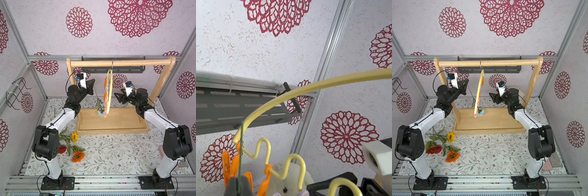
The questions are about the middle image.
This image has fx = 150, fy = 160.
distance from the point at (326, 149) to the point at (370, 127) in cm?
~19.6 cm

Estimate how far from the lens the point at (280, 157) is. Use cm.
Looks like 75.1 cm.

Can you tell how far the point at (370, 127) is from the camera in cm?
The camera is 71.6 cm from the point at (370, 127).

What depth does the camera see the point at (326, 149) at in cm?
It's about 78.9 cm away.

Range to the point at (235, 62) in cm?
About 36.7 cm.

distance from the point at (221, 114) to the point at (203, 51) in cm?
Looks like 13.9 cm.

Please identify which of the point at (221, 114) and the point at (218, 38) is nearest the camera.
Looks like the point at (221, 114).

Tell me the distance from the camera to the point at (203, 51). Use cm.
It's about 28.0 cm away.

